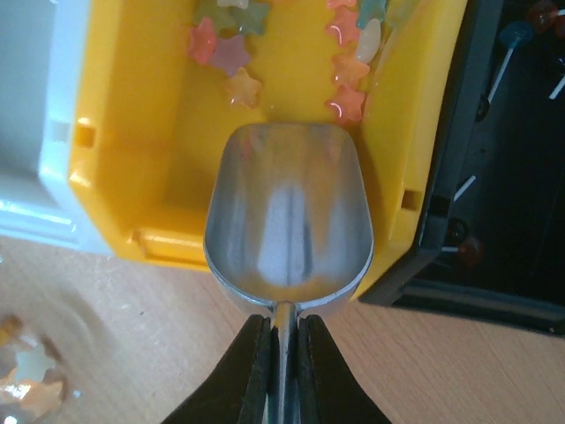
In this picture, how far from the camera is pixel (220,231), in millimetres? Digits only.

119

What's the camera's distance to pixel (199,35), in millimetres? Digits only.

178

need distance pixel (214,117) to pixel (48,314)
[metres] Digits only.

0.155

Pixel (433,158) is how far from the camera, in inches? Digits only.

4.7

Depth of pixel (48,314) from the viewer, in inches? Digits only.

8.1

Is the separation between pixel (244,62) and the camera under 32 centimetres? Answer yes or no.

Yes.

